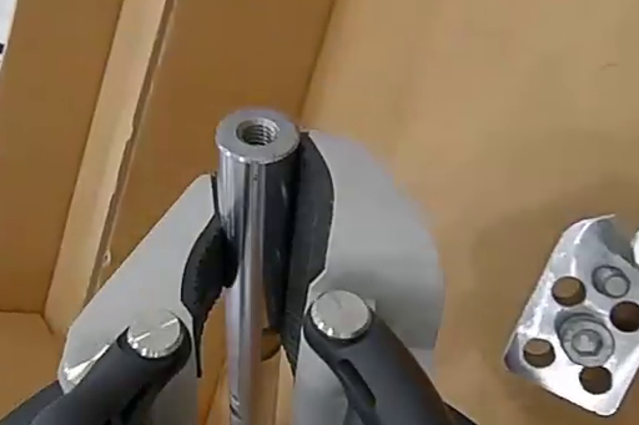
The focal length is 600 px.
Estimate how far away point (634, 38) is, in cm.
14.7
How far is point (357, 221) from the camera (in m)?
0.098
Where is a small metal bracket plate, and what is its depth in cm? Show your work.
Position in the image: (599, 313)
Opposite edges: (553, 395), (638, 228)
Size in pixels = sqrt((638 - 553)**2 + (395 - 228)**2) = 187 px
Actual size ~ 4.2 cm
Depth = focal length * actual size / size in pixels = 600 * 4.2 / 187 = 13.5 cm
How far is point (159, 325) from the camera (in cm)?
8.5
